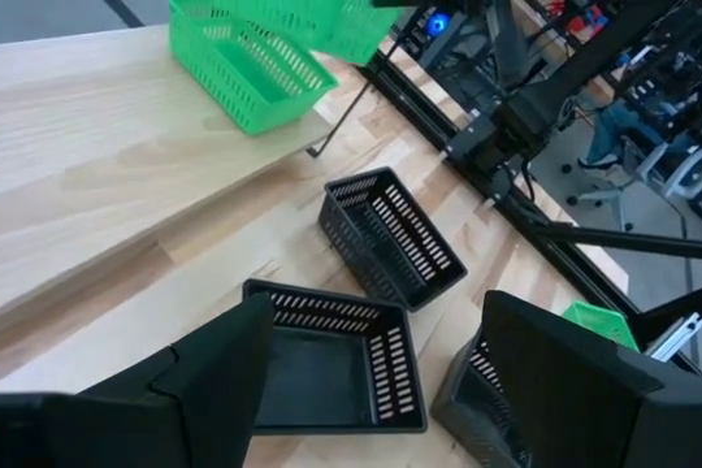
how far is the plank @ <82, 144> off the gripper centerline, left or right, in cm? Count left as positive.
+21.2
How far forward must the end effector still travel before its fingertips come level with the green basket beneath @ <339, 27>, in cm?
27.9
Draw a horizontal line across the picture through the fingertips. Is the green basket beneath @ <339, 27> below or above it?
Above.
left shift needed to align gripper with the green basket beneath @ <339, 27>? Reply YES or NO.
YES.
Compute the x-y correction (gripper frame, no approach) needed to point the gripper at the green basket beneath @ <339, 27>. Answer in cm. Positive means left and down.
+1.1, -10.0
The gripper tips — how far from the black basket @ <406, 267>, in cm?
40.2
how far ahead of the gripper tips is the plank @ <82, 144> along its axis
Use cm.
23.5
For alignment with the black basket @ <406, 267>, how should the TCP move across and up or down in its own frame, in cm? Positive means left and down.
-6.9, +14.9
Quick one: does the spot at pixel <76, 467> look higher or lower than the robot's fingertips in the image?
Lower.
